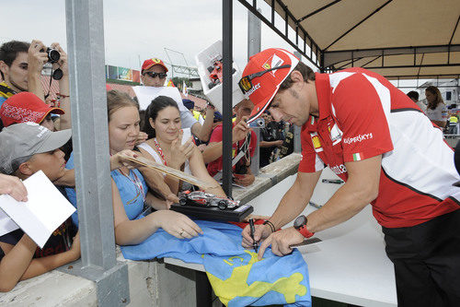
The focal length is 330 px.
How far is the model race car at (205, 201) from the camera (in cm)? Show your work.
Endpoints: (179, 196), (239, 203)
Physical span ~ 29.8 cm
Span in pixels = sqrt((239 - 179)**2 + (203 - 196)**2) = 60 px
Depth = focal length * physical span / span in pixels = 330 * 29.8 / 60 = 163.9 cm
